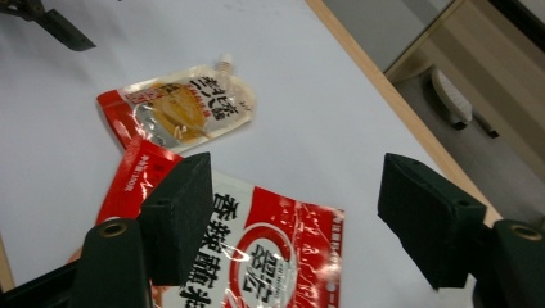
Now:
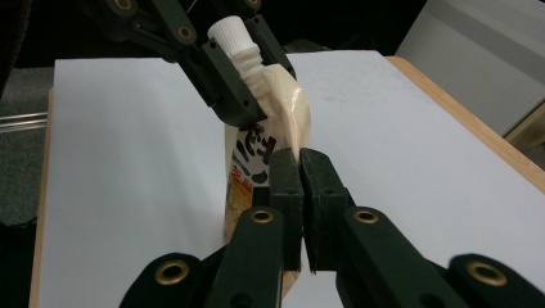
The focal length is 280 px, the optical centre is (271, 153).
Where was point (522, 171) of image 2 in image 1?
[372, 77]
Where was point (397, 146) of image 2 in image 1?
[281, 51]
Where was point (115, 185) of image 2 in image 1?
[24, 63]
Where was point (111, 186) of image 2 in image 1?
[20, 64]
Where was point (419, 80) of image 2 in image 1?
[312, 0]
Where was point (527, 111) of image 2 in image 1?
[408, 43]
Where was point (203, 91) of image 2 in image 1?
moved
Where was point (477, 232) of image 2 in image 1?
[327, 111]
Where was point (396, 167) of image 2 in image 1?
[278, 66]
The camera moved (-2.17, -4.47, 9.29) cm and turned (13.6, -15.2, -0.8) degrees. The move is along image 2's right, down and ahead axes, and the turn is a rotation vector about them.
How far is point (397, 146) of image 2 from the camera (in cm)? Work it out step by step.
In image 1: (281, 51)
Lens distortion: small
Without the rotation = (281, 51) rotated by (-13.6, 15.2, 0.8) degrees = (356, 120)
Parallax in x = 356 - 397 = -41 px
Pixels from centre = 356 - 271 = 85 px
Depth = (focal length * move right - pixels from centre * move ahead) / parallax = (280 * (-2.17) - 85 * 9.29) / (-41) = (-607.6 - 789.65) / (-41) = -1397.25 / (-41) = 34.1 cm
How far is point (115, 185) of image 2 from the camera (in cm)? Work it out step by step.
In image 1: (24, 63)
Lens distortion: small
Without the rotation = (24, 63) rotated by (-13.6, 15.2, 0.8) degrees = (140, 139)
Parallax in y = 139 - 185 = -46 px
Pixels from centre = 139 - 153 = -14 px
Depth = (focal length * move down - pixels from centre * move ahead) / parallax = (280 * (-4.47) - (-14) * 9.29) / (-46) = (-1251.6 - (-130.06)) / (-46) = -1121.54 / (-46) = 24.4 cm
